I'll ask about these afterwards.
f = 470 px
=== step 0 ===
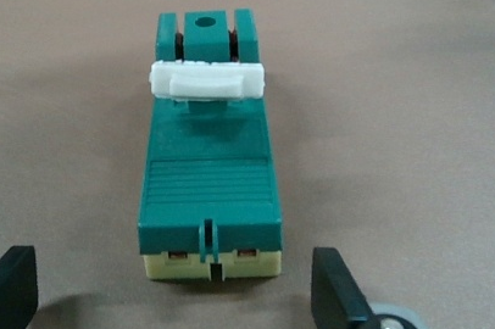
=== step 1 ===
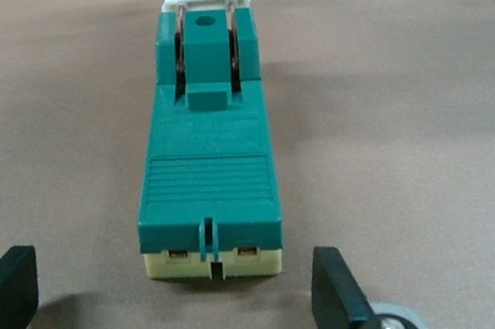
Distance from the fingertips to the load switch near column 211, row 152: 1.8 in.
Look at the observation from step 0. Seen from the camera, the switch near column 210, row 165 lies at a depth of 6.1 in.
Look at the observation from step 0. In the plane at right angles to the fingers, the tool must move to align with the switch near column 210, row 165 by 0.5 in to the right and 1.6 in up.
